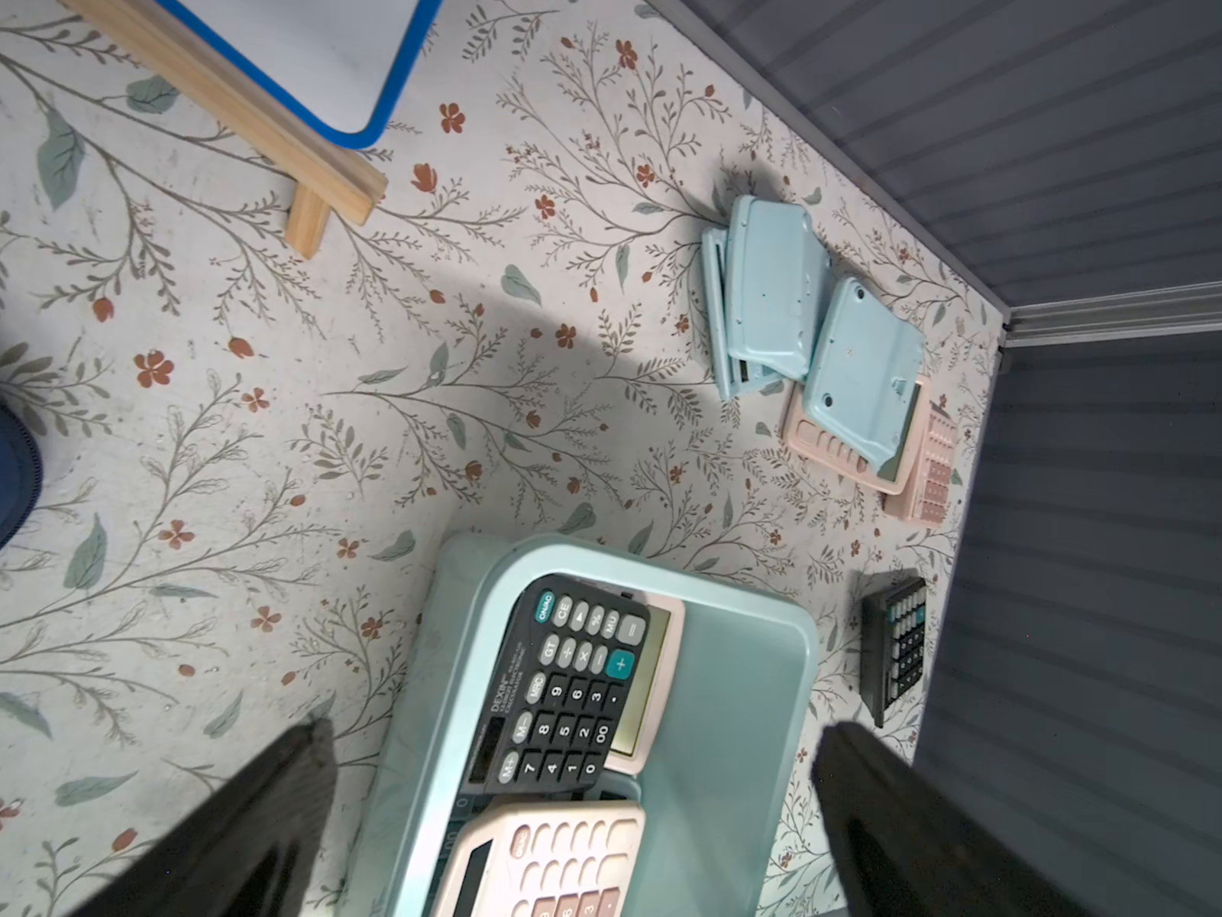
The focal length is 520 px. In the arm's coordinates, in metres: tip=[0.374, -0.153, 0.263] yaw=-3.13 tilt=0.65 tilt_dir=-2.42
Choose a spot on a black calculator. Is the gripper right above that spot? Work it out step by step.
Black calculator: pixel (565, 682)
Where the gripper would land: (362, 525)
Offset right in the image: about 0.101 m
Offset up in the image: about -0.088 m
Image right, in the arm's axes = (cos(yaw), sin(yaw)) = (cos(-3.13), sin(-3.13)) = (-1.000, -0.012)
Image up, in the arm's axes = (-sin(yaw), cos(yaw)) = (0.012, -1.000)
Move = offset right * image right + offset up * image up = 0.101 * (-1.000, -0.012) + (-0.088) * (0.012, -1.000) = (-0.102, 0.087) m
Target = tip + move = (0.374, -0.153) + (-0.102, 0.087) = (0.272, -0.066) m
Distance to move = sqrt((-0.102)^2 + 0.087^2) = 0.134 m
Lined up (within 0.02 m)? 0.134 >= 0.02, so no
